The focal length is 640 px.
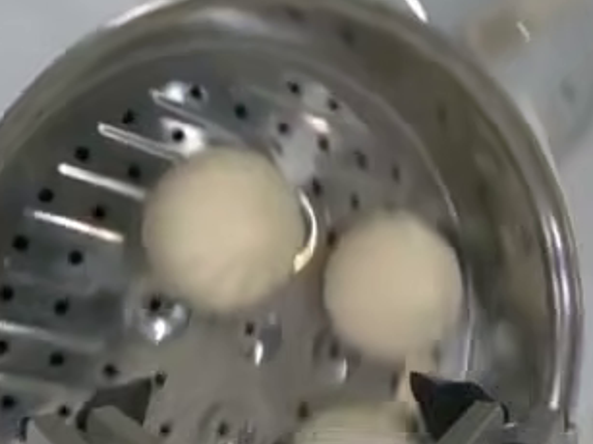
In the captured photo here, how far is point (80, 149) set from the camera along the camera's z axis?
0.28 m

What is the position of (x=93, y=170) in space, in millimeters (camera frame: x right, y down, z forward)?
(-93, -23, 285)

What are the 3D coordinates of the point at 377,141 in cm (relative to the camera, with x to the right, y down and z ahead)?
(4.4, -4.4, 35.9)

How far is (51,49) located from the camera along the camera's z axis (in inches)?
16.43

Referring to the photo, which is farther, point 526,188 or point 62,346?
point 526,188

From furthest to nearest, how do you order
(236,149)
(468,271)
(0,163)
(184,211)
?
1. (468,271)
2. (236,149)
3. (184,211)
4. (0,163)

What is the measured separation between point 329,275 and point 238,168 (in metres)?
0.08

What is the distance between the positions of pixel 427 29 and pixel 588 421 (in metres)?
0.50

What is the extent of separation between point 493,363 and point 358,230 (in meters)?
0.11

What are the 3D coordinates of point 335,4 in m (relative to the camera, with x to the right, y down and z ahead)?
(0.016, -0.091, 0.272)

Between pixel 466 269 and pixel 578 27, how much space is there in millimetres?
380

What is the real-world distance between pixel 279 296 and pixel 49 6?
25.5 cm

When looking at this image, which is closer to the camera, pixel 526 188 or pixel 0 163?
pixel 0 163

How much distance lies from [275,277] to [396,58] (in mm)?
121

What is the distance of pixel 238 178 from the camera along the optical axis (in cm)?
28.0

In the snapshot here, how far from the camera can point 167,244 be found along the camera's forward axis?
27.3 cm

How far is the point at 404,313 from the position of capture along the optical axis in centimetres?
30.6

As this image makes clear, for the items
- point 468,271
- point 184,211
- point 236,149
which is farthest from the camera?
point 468,271

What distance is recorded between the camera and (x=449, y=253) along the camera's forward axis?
0.33m

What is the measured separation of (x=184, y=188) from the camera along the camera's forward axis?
27.6 cm

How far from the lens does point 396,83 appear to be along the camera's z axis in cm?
33.3

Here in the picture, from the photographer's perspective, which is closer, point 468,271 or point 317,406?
point 317,406

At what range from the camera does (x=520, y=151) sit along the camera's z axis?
0.32 meters
